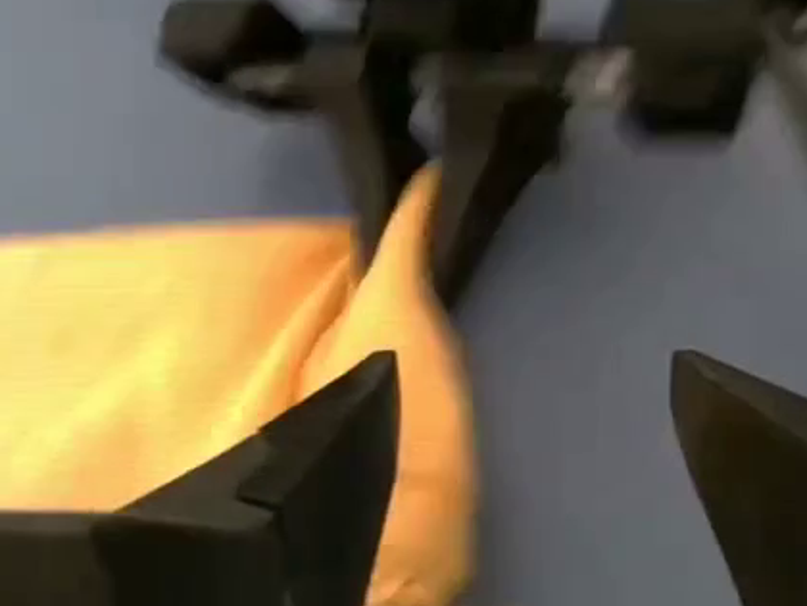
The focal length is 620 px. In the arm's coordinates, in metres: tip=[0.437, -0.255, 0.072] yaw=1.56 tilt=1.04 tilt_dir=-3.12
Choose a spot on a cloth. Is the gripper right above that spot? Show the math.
Cloth: at (81, 358)
Where the gripper would land: (533, 527)
Gap right in the image ≈ -0.156 m
Gap up in the image ≈ 0.062 m
Image right, in the arm's axes = (cos(yaw), sin(yaw)) = (cos(1.56), sin(1.56)) = (0.011, 1.000)
Image up, in the arm's axes = (-sin(yaw), cos(yaw)) = (-1.000, 0.011)
Move = gap right × image right + gap up × image up = -0.156 × (0.011, 1.000) + 0.062 × (-1.000, 0.011) = (-0.064, -0.155) m
New position = tip + move = (0.437, -0.255) + (-0.064, -0.155) = (0.373, -0.410) m
Length of the move = √((-0.064)² + (-0.155)²) = 0.168 m
Lined up (within 0.02 m)? 0.168 ≥ 0.02, so no
